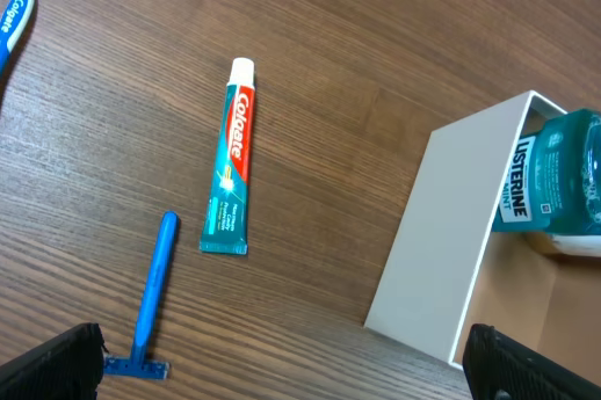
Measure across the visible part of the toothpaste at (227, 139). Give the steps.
Physical size ≈ 13.4 cm
Edge pixels: (223, 252), (231, 70)
Size in the image = √((231 - 223)² + (252 - 70)²) = 182 px
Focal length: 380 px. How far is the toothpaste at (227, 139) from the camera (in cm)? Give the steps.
Depth = focal length · physical size / size in the image = 380 · 13.4 / 182 = 28.0 cm
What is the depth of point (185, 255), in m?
0.271
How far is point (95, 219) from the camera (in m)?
0.257
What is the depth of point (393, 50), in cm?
33.9
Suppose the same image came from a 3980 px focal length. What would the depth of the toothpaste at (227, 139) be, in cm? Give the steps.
Depth = focal length · physical size / size in the image = 3980 · 13.4 / 182 = 293.0 cm
